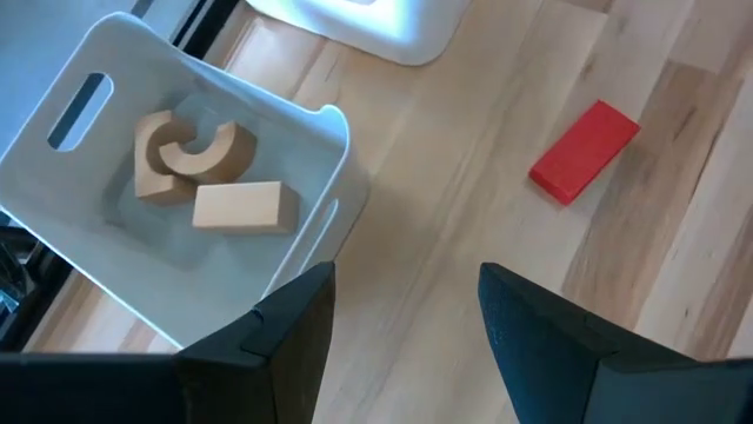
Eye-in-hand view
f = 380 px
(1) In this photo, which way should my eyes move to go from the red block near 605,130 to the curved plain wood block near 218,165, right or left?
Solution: left
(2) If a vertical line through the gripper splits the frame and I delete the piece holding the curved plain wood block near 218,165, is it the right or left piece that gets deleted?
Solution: left
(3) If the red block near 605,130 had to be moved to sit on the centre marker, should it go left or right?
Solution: left
